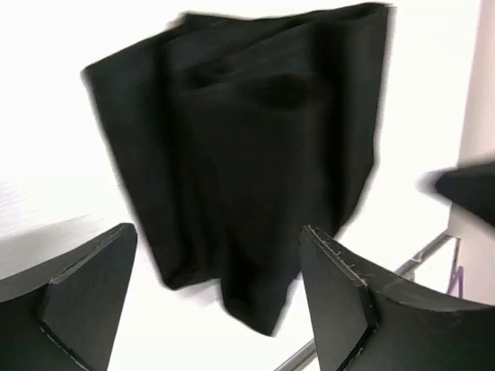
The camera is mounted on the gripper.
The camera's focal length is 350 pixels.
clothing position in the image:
column 244, row 145
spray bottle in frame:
NO
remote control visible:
NO
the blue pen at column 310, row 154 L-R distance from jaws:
no blue pen in this image
